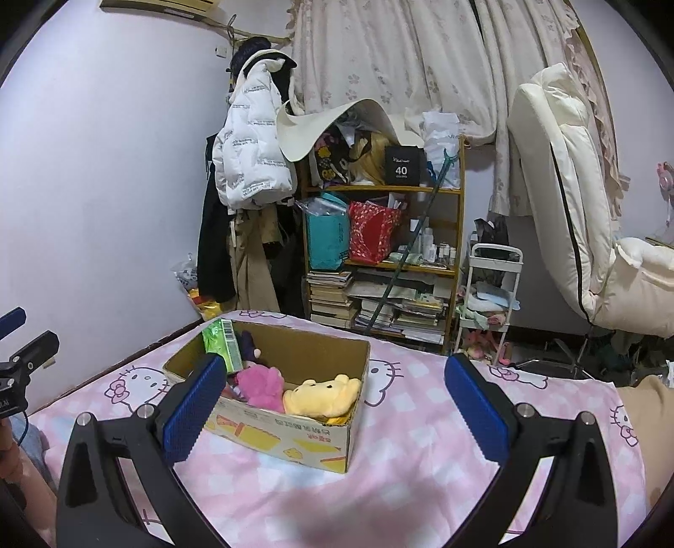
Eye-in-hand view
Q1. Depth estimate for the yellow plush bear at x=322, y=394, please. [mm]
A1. 278 mm

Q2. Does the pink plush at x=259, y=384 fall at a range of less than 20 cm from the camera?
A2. no

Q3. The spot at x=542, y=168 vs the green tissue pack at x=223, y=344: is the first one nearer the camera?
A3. no

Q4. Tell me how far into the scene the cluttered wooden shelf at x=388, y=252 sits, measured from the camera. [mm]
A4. 1112 mm

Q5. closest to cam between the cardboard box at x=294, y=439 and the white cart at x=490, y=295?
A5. the cardboard box

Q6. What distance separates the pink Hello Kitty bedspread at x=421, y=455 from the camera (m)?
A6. 0.267 m

